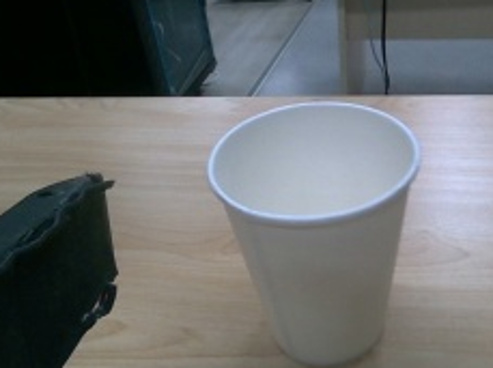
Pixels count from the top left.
The true length of the upright white paper cup, not its pixel size, is 4.0 in.
From the image, the width of the upright white paper cup is estimated at 2.4 in.
Along the camera's viewing axis, the upright white paper cup is 5.5 in out.
